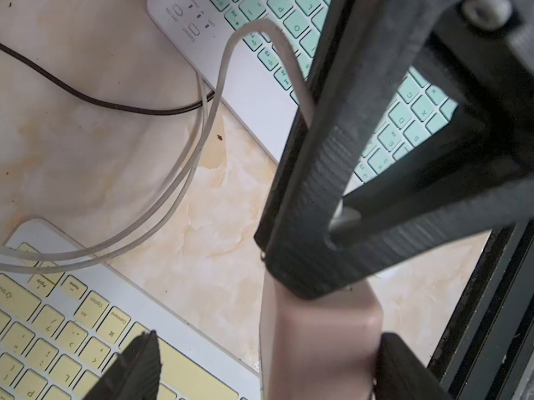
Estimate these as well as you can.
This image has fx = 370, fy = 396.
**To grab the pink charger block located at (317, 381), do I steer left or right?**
right

